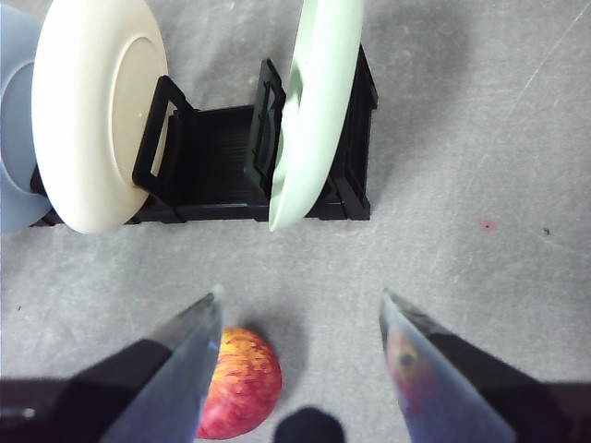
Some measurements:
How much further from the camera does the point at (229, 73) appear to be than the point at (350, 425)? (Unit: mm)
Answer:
164 mm
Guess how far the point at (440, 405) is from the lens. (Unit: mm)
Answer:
91 mm
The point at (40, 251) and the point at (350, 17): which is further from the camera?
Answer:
the point at (40, 251)
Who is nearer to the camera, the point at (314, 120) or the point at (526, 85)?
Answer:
the point at (314, 120)
